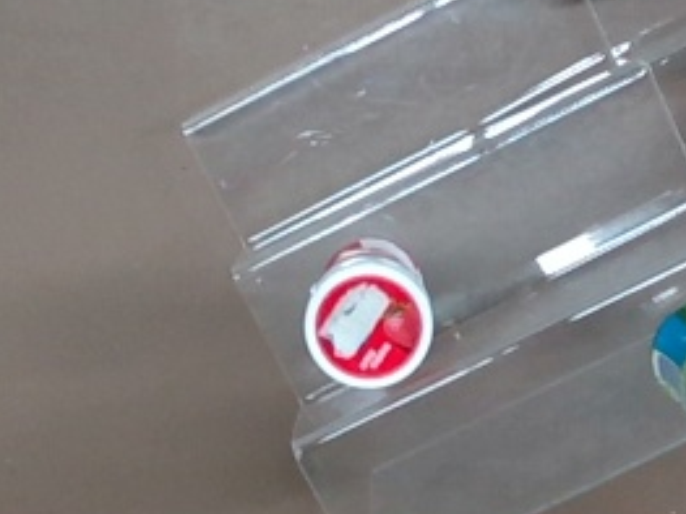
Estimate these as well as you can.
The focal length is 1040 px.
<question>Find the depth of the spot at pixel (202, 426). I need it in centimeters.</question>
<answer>60.5 centimeters</answer>
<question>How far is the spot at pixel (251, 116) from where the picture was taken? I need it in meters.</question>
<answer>0.565 meters</answer>
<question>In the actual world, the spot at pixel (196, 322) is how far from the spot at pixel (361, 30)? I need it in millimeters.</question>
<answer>188 millimeters</answer>
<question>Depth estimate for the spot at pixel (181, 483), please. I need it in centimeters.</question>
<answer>61.3 centimeters</answer>
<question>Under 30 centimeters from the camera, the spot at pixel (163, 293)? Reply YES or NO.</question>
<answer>NO</answer>
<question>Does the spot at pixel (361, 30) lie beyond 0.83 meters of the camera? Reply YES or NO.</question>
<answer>NO</answer>
